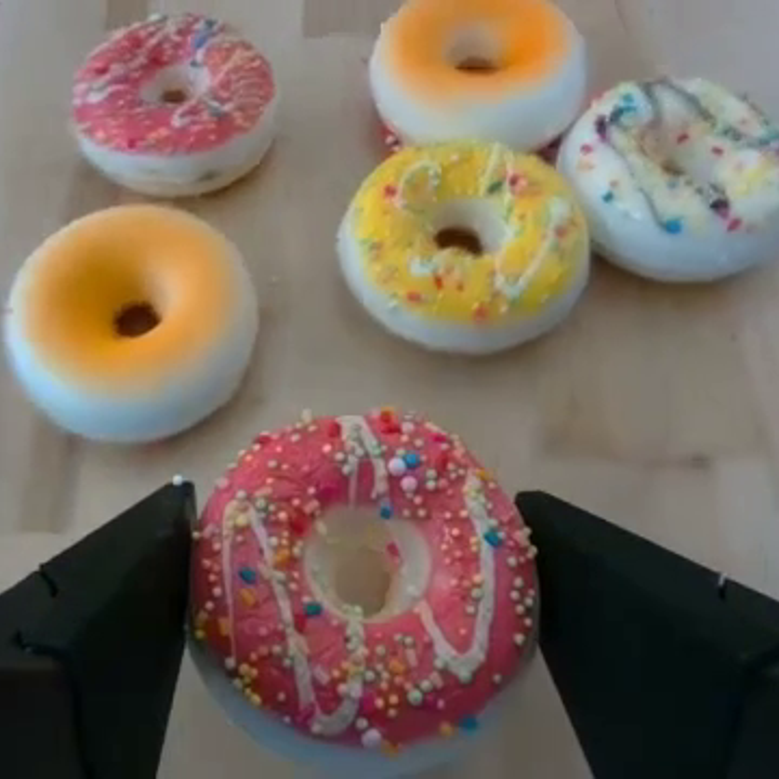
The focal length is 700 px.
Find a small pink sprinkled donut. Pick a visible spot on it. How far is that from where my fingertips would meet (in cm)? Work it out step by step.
Where the fingertips would meet: at (366, 518), depth: about 11.0 cm
Small pink sprinkled donut: at (176, 78), depth: about 15.9 cm
Forward = object depth - fingertip depth = 15.9 - 11.0 = 4.9 cm
Right of the fingertips: about -3.9 cm
Down from the fingertips: about -9.1 cm
Total distance = sqrt(forward^2 + right^2 + down^2) = sqrt(4.9^2 + (-3.9)^2 + (-9.1)^2) = 11.0 cm
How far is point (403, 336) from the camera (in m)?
0.135
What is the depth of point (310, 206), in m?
0.161
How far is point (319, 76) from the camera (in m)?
0.181
